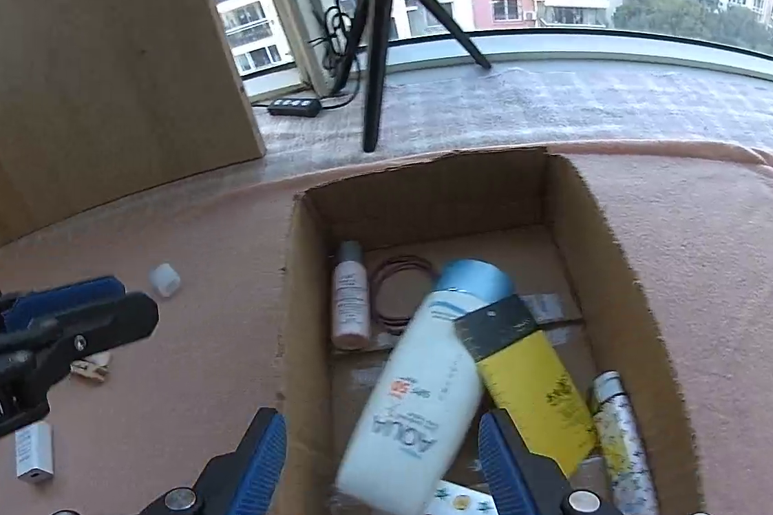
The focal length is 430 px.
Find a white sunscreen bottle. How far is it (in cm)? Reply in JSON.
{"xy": [418, 412], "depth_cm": 17.7}
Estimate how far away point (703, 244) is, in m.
0.246
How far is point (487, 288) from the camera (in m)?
0.223
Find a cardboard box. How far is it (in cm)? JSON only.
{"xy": [522, 210], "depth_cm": 27.0}
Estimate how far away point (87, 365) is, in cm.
29.0
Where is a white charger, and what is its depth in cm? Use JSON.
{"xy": [32, 440], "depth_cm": 24.7}
